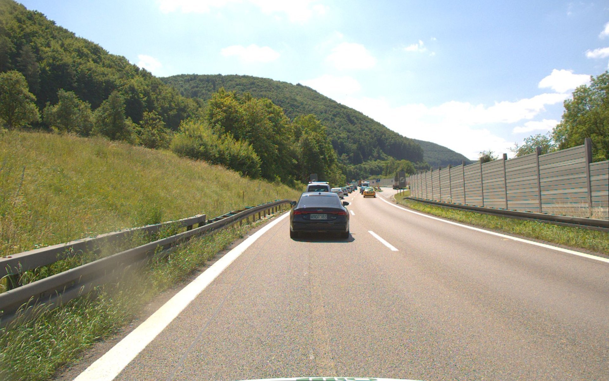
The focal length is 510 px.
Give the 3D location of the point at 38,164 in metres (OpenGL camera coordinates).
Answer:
(-9.34, 0.75, -17.68)

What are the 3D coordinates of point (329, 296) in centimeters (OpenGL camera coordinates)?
(28, -149, -733)

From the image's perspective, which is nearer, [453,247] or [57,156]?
[453,247]

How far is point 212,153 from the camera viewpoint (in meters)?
63.7

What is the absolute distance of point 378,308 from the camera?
21.9ft

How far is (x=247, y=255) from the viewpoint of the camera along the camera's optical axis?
470 inches

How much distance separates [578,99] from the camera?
7109cm

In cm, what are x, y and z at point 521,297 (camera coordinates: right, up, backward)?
(306, -152, -739)

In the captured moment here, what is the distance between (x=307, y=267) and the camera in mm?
10155

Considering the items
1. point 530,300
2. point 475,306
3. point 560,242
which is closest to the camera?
point 475,306

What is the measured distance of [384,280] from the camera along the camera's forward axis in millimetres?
8800

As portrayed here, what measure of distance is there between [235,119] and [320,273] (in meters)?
70.1

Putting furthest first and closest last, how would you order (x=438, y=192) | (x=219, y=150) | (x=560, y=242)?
(x=219, y=150)
(x=438, y=192)
(x=560, y=242)

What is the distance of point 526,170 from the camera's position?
22965 millimetres

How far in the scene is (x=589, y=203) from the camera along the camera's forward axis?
17678 millimetres

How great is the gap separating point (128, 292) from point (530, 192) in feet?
67.0

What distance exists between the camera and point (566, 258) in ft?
37.8

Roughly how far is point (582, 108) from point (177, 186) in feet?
208

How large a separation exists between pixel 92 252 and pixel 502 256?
30.4ft

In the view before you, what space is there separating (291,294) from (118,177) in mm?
18249

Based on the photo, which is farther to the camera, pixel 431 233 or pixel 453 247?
pixel 431 233

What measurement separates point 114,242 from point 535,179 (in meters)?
19.5

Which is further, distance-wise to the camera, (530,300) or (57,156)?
(57,156)
